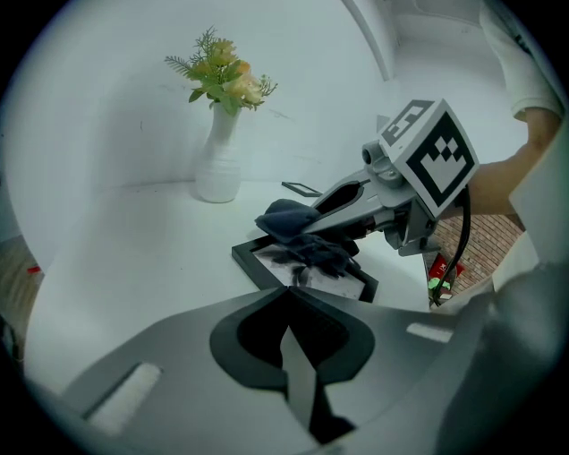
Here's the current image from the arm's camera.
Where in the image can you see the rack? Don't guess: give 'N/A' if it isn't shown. N/A
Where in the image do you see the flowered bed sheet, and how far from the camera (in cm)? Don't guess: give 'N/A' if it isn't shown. N/A
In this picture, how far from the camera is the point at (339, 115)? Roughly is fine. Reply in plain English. The camera is 66 centimetres from the point at (339, 115).
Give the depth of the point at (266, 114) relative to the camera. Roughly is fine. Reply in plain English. Close to 41 centimetres.
